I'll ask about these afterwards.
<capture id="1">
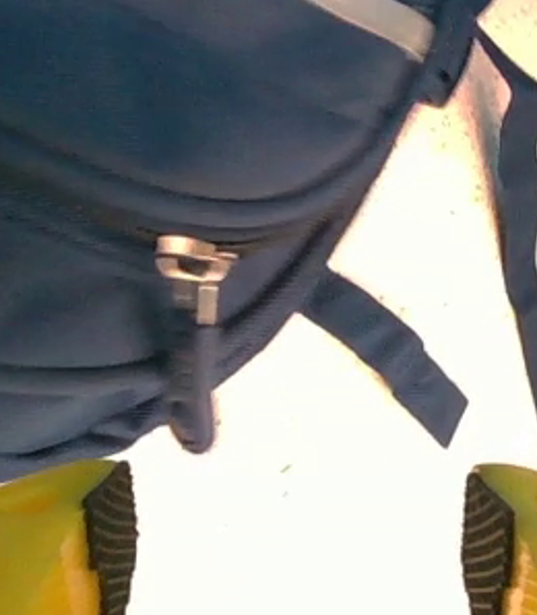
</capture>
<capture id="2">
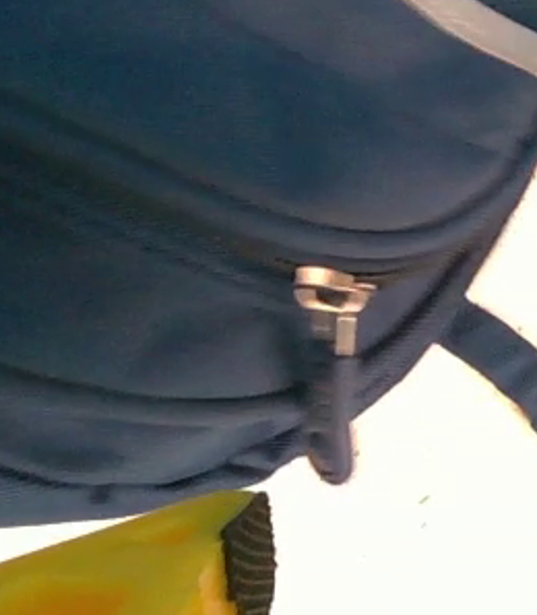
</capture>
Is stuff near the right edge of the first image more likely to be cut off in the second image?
yes
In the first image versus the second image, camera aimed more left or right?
right
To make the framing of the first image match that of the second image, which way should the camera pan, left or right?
left
